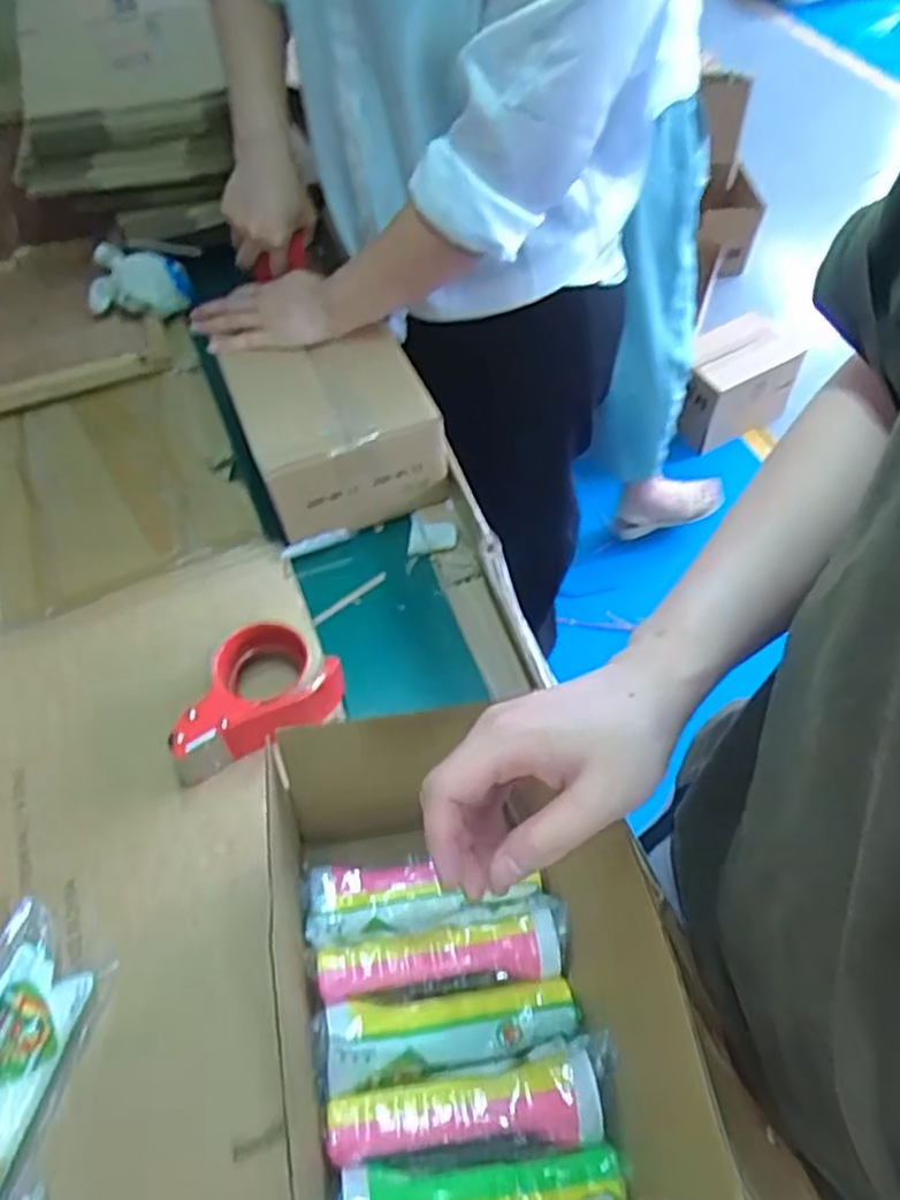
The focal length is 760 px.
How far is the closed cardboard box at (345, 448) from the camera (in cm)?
76.7
